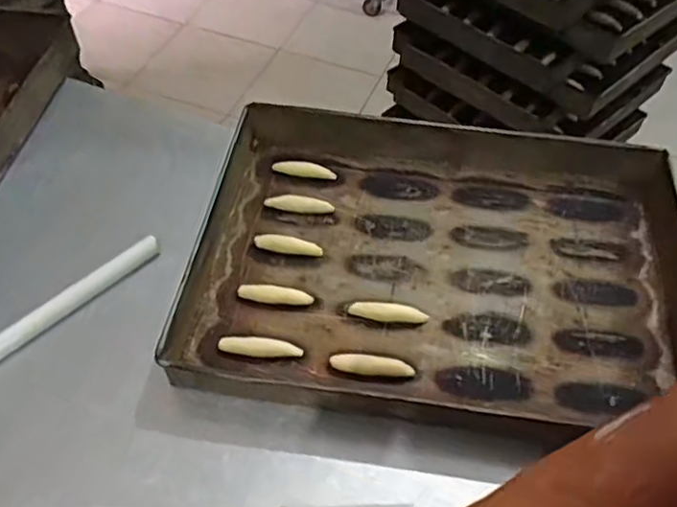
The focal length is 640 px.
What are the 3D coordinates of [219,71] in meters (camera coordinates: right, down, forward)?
(-0.403, -0.615, 2.156)

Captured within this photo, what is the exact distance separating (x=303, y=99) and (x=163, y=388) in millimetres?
1730

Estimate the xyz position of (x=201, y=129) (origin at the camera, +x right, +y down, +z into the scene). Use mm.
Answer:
(-172, -156, 804)

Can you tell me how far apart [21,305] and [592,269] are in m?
0.634

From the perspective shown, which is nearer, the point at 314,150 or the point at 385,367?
the point at 385,367

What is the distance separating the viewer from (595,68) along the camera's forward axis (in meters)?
1.234

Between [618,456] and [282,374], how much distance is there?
1.055 feet

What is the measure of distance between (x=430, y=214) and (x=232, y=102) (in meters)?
1.595

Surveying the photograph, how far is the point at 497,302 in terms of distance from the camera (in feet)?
2.230

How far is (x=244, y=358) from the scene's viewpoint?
0.632 metres

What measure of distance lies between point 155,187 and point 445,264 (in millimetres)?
365

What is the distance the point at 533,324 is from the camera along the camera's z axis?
667 mm

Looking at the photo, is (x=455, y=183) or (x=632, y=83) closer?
(x=455, y=183)

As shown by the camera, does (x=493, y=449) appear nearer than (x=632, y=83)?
Yes

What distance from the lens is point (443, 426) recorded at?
0.589 m

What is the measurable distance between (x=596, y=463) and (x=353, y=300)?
1.046 feet

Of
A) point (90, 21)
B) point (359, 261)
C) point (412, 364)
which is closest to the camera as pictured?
point (412, 364)

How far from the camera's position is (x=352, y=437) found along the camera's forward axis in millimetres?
591

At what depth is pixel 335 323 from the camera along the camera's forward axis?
65.7 centimetres

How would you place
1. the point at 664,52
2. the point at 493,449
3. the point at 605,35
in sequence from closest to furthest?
the point at 493,449 < the point at 605,35 < the point at 664,52

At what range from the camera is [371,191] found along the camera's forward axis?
0.771 m

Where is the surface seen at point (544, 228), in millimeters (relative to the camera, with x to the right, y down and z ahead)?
(238, -29, 741)

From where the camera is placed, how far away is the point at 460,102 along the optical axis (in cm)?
132.9
